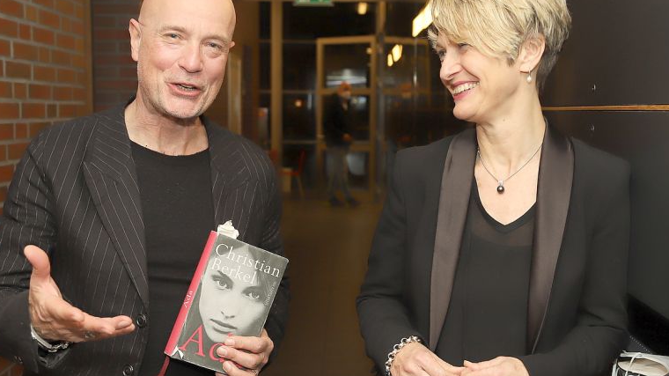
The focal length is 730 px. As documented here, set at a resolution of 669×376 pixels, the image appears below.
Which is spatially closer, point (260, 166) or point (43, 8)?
point (260, 166)

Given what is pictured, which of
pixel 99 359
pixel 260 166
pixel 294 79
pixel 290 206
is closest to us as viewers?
pixel 99 359

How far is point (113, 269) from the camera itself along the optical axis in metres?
1.67

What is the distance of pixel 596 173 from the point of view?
166cm

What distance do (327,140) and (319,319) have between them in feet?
23.4

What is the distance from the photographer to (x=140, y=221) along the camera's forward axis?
1.71 m

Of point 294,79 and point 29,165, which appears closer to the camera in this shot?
point 29,165

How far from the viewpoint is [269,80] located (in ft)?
51.1

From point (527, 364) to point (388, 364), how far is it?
304mm

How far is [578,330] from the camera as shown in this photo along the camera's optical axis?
1.64m

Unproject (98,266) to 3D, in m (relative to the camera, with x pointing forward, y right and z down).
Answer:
(1.67, -0.55, 0.18)

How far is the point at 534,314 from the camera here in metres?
1.61

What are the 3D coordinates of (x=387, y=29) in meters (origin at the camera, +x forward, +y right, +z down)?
(12.60, 0.91, -2.72)

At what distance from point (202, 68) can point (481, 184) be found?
73 centimetres

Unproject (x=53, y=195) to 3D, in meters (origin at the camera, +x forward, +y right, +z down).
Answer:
(1.70, -0.66, 0.02)

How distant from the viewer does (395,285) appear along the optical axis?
6.03ft

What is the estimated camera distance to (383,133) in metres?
13.4

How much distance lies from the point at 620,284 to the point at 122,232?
3.73 feet

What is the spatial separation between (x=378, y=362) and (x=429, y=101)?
470 cm

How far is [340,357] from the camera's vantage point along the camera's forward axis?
496 cm

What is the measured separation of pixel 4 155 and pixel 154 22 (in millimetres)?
1764

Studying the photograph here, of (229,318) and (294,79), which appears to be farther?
(294,79)

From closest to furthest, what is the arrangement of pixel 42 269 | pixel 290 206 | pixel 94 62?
pixel 42 269 < pixel 94 62 < pixel 290 206
